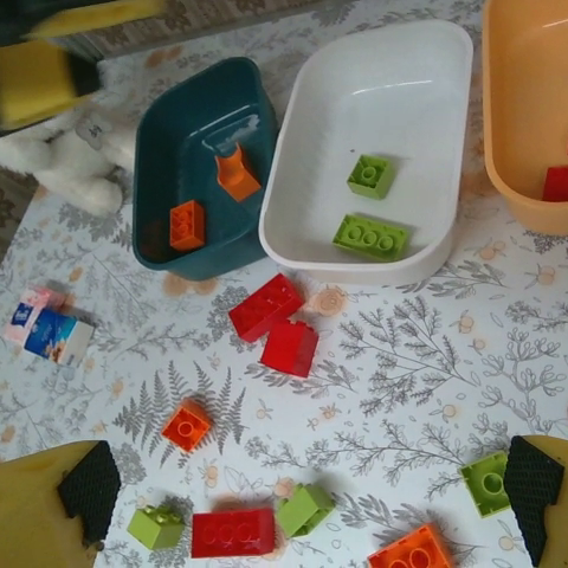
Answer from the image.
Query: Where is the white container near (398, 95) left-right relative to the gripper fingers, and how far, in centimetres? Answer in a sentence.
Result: The lateral offset of the white container near (398, 95) from the gripper fingertips is 9.5 cm right.
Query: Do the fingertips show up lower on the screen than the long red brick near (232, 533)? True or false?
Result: False.
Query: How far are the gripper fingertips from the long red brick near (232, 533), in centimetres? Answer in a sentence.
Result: The distance from the fingertips to the long red brick near (232, 533) is 30.7 cm.
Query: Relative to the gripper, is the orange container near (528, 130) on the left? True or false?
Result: False.
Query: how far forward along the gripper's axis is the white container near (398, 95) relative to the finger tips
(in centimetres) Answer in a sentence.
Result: Looking down the gripper's axis, the fingertips are behind the white container near (398, 95) by 43.3 cm.
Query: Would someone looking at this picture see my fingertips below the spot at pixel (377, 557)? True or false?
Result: False.
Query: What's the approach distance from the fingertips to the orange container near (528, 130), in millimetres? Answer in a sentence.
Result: The approach-axis offset between the TCP and the orange container near (528, 130) is 339 mm.
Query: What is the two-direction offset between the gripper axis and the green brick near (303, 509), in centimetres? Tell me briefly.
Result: You'd move 0.2 cm left and 21.2 cm down.
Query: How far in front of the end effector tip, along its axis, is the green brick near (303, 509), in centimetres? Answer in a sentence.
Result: In the pointing direction, the distance still to close between the jaws and the green brick near (303, 509) is 15.9 cm.
